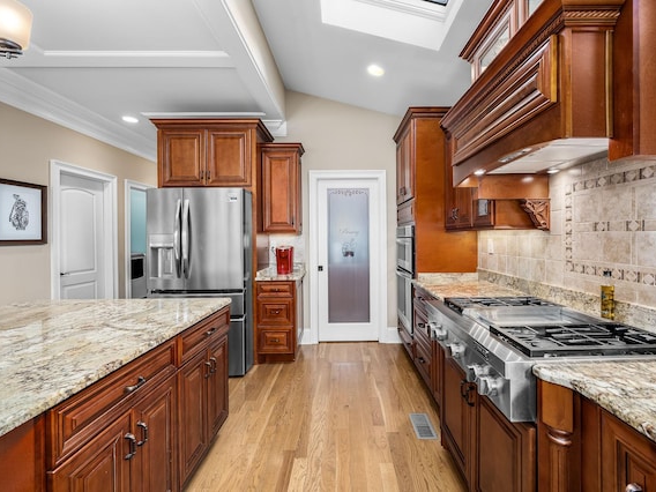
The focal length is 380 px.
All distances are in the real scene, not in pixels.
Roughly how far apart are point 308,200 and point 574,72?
355 cm

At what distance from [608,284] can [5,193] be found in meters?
4.35

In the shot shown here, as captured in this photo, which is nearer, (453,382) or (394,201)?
(453,382)

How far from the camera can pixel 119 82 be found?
136 inches

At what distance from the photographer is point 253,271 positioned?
152 inches

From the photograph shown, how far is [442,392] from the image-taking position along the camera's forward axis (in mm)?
2133

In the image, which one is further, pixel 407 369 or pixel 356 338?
pixel 356 338

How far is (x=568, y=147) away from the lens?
143 centimetres

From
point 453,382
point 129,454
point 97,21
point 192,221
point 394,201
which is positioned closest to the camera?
point 129,454

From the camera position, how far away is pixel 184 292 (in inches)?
141

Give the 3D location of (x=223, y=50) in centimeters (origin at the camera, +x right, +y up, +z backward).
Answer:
(-74, 140, -276)

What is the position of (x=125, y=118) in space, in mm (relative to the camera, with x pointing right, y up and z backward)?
(-2293, 1447, -4425)

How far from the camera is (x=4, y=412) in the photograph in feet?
2.93

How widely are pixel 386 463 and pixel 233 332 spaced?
1969 millimetres

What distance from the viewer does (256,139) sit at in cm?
398

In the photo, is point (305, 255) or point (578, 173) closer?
point (578, 173)

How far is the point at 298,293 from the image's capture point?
413 cm

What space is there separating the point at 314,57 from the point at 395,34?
0.95 metres

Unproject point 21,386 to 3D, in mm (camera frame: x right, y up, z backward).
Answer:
(-812, -372, -1043)

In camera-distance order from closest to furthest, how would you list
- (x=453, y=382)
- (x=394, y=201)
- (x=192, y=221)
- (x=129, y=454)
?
(x=129, y=454), (x=453, y=382), (x=192, y=221), (x=394, y=201)

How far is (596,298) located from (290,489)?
1810 millimetres

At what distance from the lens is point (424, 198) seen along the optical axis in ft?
11.1

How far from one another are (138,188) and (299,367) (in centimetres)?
357
